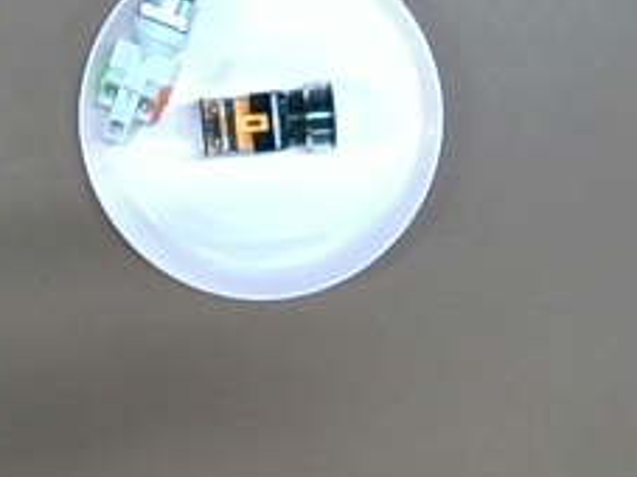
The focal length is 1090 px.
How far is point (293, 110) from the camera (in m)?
0.553
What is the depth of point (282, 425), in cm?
59.2
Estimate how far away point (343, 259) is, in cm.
57.0
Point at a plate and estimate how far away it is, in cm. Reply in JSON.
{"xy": [245, 225], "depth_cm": 57.5}
